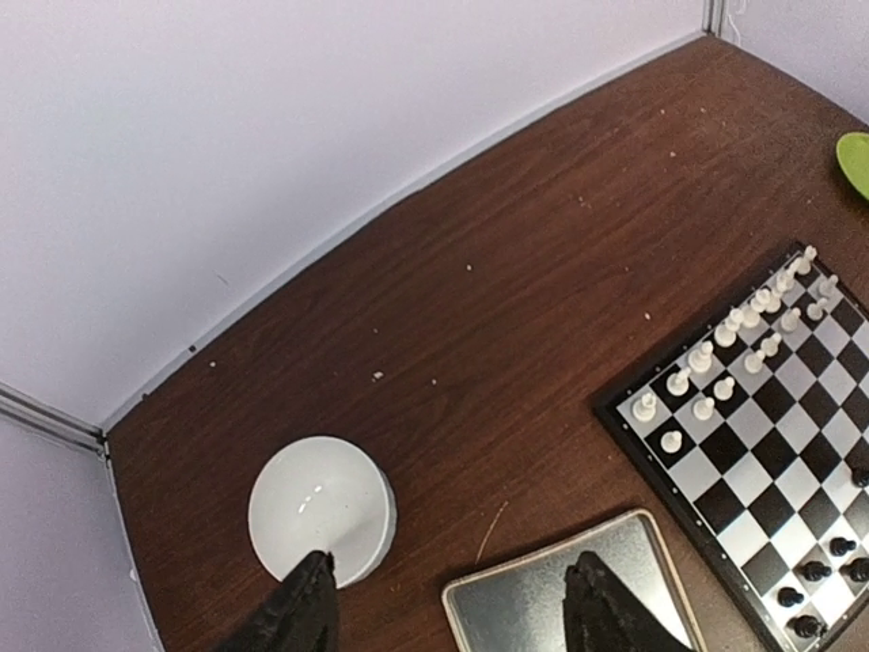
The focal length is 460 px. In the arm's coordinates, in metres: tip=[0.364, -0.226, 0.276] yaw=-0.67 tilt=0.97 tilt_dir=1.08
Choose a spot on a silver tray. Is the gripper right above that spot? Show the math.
Silver tray: at (503, 607)
Where the gripper would land: (533, 578)
Offset right in the picture ≈ -0.023 m
Offset up in the picture ≈ -0.024 m
Picture right, in the arm's axes = (cos(yaw), sin(yaw)) = (cos(-0.67), sin(-0.67)) = (0.784, -0.621)
Picture up, in the arm's axes = (-sin(yaw), cos(yaw)) = (0.621, 0.784)
Move = offset right × picture right + offset up × picture up = -0.023 × (0.784, -0.621) + (-0.024) × (0.621, 0.784) = (-0.033, -0.005) m
Goal = tip + move = (0.364, -0.226) + (-0.033, -0.005) = (0.331, -0.231) m
Length of the move = √((-0.033)² + (-0.005)²) = 0.033 m
Lined up (within 0.02 m)? 0.033 ≥ 0.02, so no
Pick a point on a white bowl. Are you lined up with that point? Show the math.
White bowl: at (321, 496)
Where the gripper would land: (533, 578)
Offset right in the picture ≈ -0.167 m
Offset up in the picture ≈ 0.063 m
Picture right, in the arm's axes = (cos(yaw), sin(yaw)) = (cos(-0.67), sin(-0.67)) = (0.784, -0.621)
Picture up, in the arm's axes = (-sin(yaw), cos(yaw)) = (0.621, 0.784)
Move = offset right × picture right + offset up × picture up = -0.167 × (0.784, -0.621) + 0.063 × (0.621, 0.784) = (-0.092, 0.153) m
Goal = tip + move = (0.364, -0.226) + (-0.092, 0.153) = (0.272, -0.073) m
Length of the move = √((-0.092)² + 0.153²) = 0.179 m
Lined up (within 0.02 m)? 0.179 ≥ 0.02, so no
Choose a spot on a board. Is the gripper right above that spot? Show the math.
Board: at (758, 488)
Where the gripper would land: (533, 578)
Offset right in the picture ≈ 0.180 m
Offset up in the picture ≈ 0.045 m
Picture right, in the arm's axes = (cos(yaw), sin(yaw)) = (cos(-0.67), sin(-0.67)) = (0.784, -0.621)
Picture up, in the arm's axes = (-sin(yaw), cos(yaw)) = (0.621, 0.784)
Move = offset right × picture right + offset up × picture up = 0.180 × (0.784, -0.621) + 0.045 × (0.621, 0.784) = (0.169, -0.076) m
Goal = tip + move = (0.364, -0.226) + (0.169, -0.076) = (0.533, -0.302) m
Length of the move = √(0.169² + (-0.076)²) = 0.185 m
Lined up (within 0.02 m)? 0.185 ≥ 0.02, so no
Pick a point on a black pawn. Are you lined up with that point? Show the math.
Black pawn: at (789, 596)
Where the gripper would land: (533, 578)
Offset right in the picture ≈ 0.194 m
Offset up in the picture ≈ -0.044 m
Picture right, in the arm's axes = (cos(yaw), sin(yaw)) = (cos(-0.67), sin(-0.67)) = (0.784, -0.621)
Picture up, in the arm's axes = (-sin(yaw), cos(yaw)) = (0.621, 0.784)
Move = offset right × picture right + offset up × picture up = 0.194 × (0.784, -0.621) + (-0.044) × (0.621, 0.784) = (0.125, -0.155) m
Goal = tip + move = (0.364, -0.226) + (0.125, -0.155) = (0.489, -0.381) m
Length of the move = √(0.125² + (-0.155)²) = 0.199 m
Lined up (within 0.02 m)? 0.199 ≥ 0.02, so no
